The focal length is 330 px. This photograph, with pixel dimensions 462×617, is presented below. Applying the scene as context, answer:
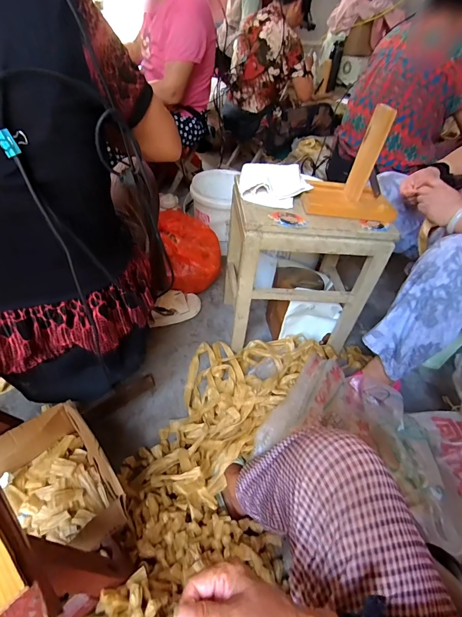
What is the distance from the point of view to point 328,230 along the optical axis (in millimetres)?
724

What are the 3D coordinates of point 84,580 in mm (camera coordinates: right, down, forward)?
(-186, 347, 423)

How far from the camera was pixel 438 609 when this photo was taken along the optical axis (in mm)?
329

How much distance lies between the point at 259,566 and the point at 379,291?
1.076 m

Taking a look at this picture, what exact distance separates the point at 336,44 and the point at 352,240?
6.123ft

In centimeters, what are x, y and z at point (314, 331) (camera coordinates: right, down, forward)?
(26.2, 7.3, 103.8)

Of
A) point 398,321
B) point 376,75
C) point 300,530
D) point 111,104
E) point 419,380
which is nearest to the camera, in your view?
point 300,530

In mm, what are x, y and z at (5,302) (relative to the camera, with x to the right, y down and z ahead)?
(-327, -9, 481)

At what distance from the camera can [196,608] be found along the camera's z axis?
29.1cm

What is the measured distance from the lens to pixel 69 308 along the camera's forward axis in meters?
0.534

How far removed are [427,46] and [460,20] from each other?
0.095m

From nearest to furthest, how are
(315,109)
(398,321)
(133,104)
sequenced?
(133,104) → (398,321) → (315,109)

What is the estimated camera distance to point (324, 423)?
695 mm

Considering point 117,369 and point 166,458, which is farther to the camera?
point 166,458

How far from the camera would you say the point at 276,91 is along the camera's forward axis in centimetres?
161.2

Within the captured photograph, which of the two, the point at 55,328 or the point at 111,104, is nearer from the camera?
the point at 111,104

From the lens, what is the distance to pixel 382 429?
69.1 centimetres

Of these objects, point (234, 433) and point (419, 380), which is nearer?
point (234, 433)

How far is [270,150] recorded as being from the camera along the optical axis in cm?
182.4

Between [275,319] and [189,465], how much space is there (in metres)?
0.489

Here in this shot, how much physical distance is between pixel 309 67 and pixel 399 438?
1.752 meters

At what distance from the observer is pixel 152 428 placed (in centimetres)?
83.4

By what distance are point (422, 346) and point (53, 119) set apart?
791mm
